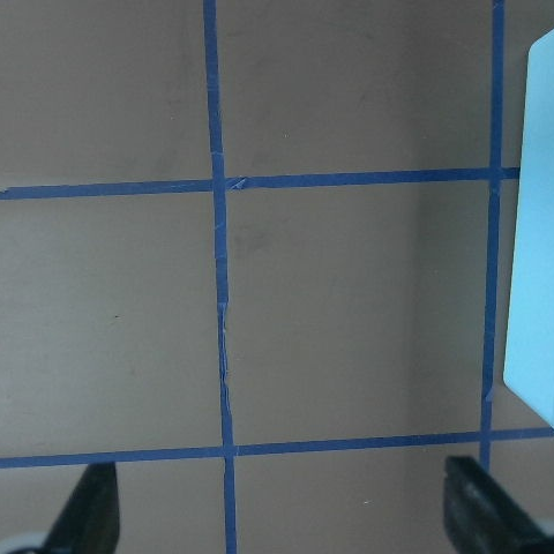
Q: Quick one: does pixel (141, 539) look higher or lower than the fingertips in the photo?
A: Pixel (141, 539) is lower in the photo.
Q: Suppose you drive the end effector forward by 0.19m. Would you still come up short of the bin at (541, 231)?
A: yep
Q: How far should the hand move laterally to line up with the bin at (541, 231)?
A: Roughly 9in to the right for the bin at (541, 231).
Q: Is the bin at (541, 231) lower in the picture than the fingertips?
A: Nope.
